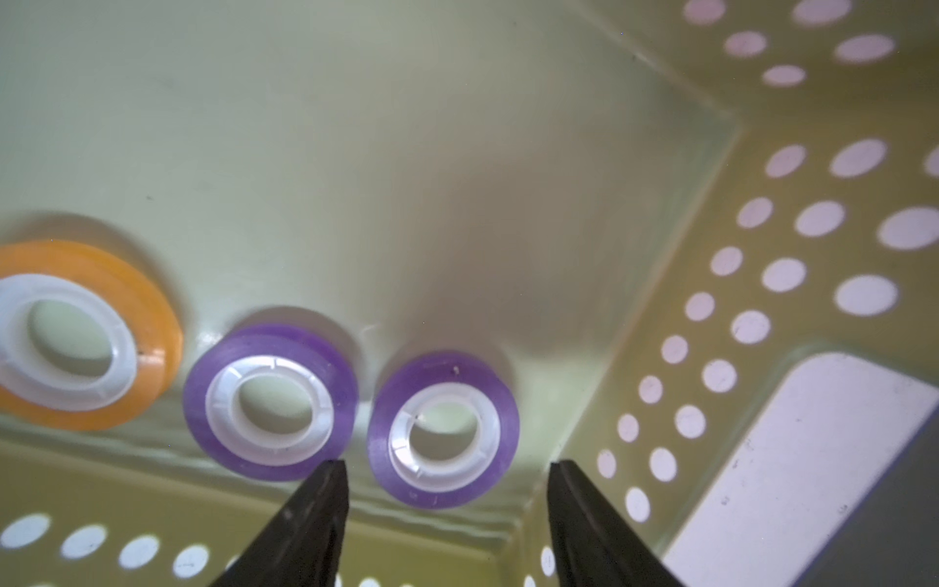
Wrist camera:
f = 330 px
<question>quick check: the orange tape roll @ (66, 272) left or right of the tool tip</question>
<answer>Left</answer>
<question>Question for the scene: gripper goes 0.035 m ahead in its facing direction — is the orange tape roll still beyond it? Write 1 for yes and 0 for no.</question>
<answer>0</answer>
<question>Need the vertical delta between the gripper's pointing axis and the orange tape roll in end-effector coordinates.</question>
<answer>0.051 m up</answer>
